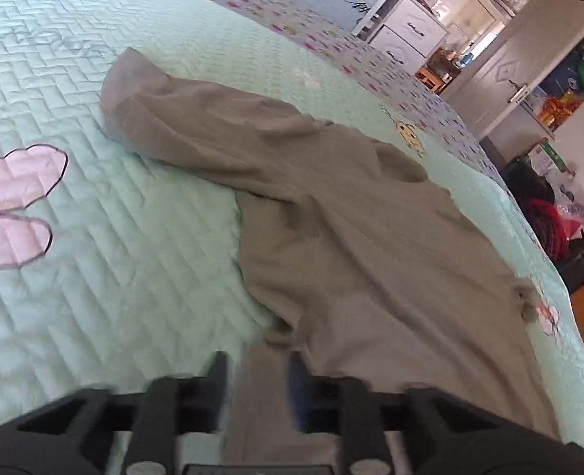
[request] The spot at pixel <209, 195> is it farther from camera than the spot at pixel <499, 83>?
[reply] No
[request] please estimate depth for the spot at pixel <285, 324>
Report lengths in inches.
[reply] Around 8.7 inches.
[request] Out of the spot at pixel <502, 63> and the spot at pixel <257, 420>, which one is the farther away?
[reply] The spot at pixel <502, 63> is farther.
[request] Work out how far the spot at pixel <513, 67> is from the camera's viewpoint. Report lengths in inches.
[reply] I'd say 92.7 inches.
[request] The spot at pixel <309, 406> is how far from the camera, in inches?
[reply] It's 3.6 inches away.
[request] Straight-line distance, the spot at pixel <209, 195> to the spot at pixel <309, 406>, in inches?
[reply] Estimated: 7.5 inches.
